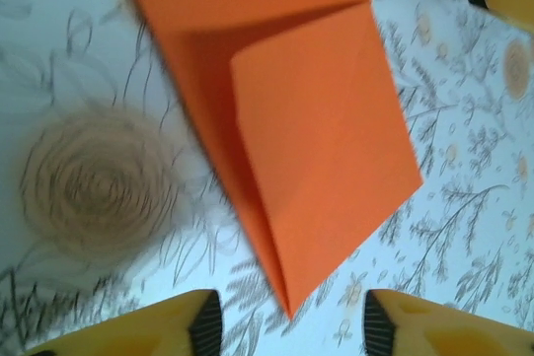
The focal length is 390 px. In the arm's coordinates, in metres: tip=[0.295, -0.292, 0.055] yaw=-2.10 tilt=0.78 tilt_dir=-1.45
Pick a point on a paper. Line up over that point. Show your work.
Paper: at (292, 106)
Spot straight below the gripper: (217, 271)
Gap right in the image ≈ 0.025 m
Gap up in the image ≈ 0.054 m
Image right, in the arm's axes = (cos(yaw), sin(yaw)) = (cos(-2.10), sin(-2.10)) = (-0.505, -0.863)
Image up, in the arm's axes = (-sin(yaw), cos(yaw)) = (0.863, -0.505)
Move = gap right × image right + gap up × image up = 0.025 × (-0.505, -0.863) + 0.054 × (0.863, -0.505) = (0.034, -0.049) m
Goal = tip + move = (0.295, -0.292) + (0.034, -0.049) = (0.329, -0.341) m
Length of the move = √(0.034² + (-0.049)²) = 0.060 m
Already lined up (within 0.02 m)? 0.060 ≥ 0.02, so no
